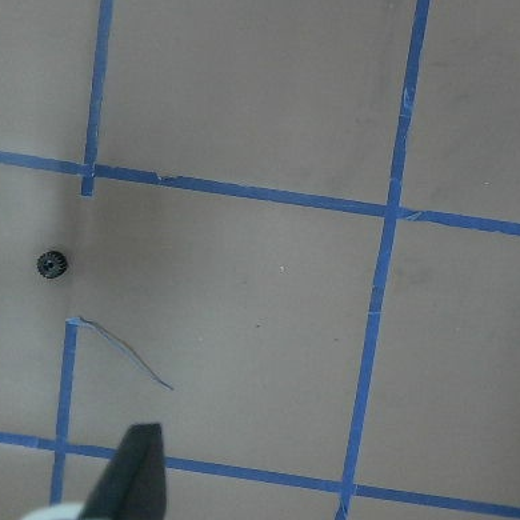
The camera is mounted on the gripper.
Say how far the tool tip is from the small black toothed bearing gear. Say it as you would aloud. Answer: Forty-one centimetres.
